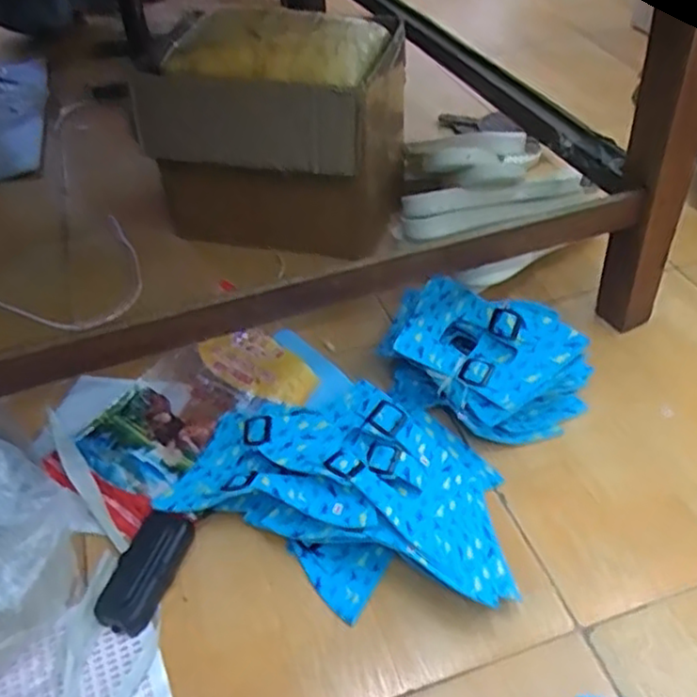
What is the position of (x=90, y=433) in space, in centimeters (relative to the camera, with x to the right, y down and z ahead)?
(-28.3, 9.3, 76.7)

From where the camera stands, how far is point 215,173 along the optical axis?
935mm

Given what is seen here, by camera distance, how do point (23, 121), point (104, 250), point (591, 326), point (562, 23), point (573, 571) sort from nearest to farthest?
point (573, 571), point (591, 326), point (104, 250), point (23, 121), point (562, 23)

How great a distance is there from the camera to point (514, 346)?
28.70 inches

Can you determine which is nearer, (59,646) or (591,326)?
(59,646)

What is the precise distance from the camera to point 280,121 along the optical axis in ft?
2.809

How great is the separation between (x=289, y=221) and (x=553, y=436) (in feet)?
1.521

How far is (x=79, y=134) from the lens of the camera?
1258 mm

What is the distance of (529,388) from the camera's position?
71.6 cm

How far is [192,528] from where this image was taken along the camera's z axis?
0.676 metres

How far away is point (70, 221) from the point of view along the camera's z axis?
1.209 m

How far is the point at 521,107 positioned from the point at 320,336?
40.0 centimetres

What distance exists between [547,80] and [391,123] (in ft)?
1.876

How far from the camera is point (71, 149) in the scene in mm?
1220

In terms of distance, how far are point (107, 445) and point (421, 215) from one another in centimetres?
49.3

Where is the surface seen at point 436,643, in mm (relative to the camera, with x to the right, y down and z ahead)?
(76, 254, 604)

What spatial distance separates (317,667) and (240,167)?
61.1 cm

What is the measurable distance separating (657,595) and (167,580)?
1.438 ft

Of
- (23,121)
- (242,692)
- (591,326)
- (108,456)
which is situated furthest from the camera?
(23,121)

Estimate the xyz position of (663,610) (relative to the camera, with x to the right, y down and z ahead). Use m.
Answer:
(0.273, 0.228, 0.610)

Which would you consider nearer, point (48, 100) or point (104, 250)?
point (104, 250)

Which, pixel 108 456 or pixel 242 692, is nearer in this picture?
pixel 242 692

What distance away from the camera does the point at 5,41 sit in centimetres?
172.0
